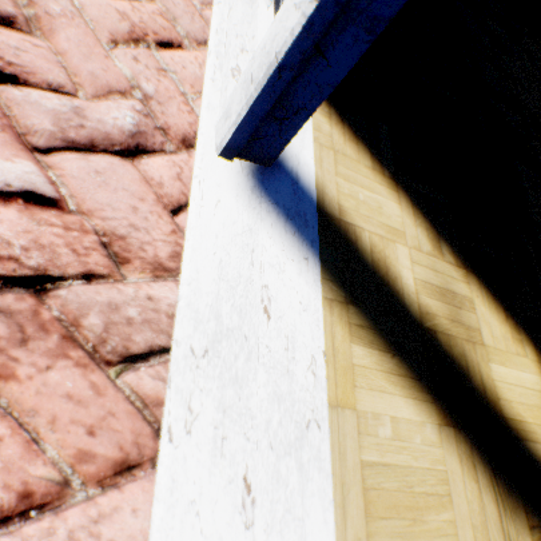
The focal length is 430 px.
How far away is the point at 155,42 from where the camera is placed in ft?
4.07

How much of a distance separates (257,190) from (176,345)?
17.7 inches

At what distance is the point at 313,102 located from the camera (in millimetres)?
927

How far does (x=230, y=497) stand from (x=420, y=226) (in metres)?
0.99

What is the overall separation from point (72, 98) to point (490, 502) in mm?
1344

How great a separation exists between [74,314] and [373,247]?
0.77 metres

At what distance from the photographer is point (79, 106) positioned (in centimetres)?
100

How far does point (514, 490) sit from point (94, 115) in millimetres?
1351

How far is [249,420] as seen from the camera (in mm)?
749

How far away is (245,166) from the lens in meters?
1.04

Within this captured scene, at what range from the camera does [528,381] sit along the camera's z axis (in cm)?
128

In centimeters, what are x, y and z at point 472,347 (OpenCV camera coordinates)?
(55, 22, 121)

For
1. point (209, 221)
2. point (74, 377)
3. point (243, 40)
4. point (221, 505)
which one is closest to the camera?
point (221, 505)

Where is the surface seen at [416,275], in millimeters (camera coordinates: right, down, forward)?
(403, 19, 1224)

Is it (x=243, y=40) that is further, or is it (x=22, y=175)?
(x=243, y=40)

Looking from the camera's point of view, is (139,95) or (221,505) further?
(139,95)

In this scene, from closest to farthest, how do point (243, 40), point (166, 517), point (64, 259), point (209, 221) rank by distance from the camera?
point (166, 517)
point (64, 259)
point (209, 221)
point (243, 40)

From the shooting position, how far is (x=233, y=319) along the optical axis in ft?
2.71

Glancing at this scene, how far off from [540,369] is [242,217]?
3.46ft

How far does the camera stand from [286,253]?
987 mm

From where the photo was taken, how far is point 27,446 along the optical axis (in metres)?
0.65

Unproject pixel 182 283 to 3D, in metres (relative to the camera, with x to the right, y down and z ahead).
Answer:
(-0.17, 0.03, 0.81)

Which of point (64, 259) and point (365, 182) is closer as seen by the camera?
point (64, 259)
